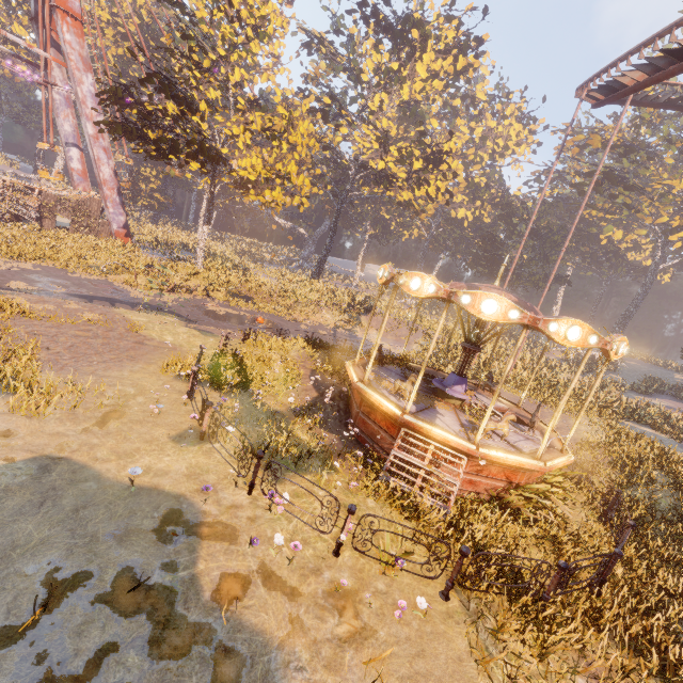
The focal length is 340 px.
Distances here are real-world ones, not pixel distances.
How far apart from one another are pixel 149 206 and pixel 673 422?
6065 cm

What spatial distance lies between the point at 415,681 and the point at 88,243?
3275cm

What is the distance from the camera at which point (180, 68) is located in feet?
78.0

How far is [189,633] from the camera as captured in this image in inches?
168

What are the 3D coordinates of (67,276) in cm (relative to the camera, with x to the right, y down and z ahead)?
(-1532, -361, 1911)

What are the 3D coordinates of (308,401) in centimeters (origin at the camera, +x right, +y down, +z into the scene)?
(-118, 218, 1234)

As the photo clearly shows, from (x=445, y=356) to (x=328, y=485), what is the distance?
15795mm

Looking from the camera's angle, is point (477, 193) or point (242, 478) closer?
point (242, 478)

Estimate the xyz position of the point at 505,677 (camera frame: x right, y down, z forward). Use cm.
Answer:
(235, 481, 489)

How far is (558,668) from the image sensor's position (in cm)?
531

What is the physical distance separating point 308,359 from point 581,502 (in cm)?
1063

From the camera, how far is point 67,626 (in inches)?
156

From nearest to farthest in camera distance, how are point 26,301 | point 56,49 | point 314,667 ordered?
point 314,667 → point 26,301 → point 56,49

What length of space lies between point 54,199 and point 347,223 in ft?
153

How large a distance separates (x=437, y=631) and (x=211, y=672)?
10.8ft

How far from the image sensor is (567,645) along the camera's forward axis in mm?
5934

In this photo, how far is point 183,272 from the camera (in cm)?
2472

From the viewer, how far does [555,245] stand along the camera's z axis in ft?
150

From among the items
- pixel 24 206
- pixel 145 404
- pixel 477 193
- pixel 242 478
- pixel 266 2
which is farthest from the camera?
pixel 477 193

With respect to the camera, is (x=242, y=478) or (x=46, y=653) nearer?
(x=46, y=653)

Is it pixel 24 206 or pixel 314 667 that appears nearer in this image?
pixel 314 667

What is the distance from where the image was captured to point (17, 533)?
476cm

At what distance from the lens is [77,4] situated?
2403 cm
